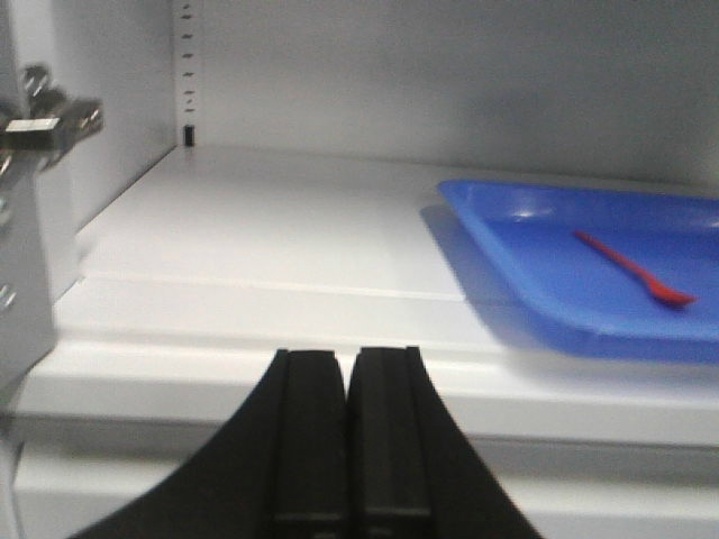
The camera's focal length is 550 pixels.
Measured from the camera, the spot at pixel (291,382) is 10.8 cm away.
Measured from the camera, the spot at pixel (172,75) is 60.6 cm away.
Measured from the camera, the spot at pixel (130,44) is 45.6 cm away.
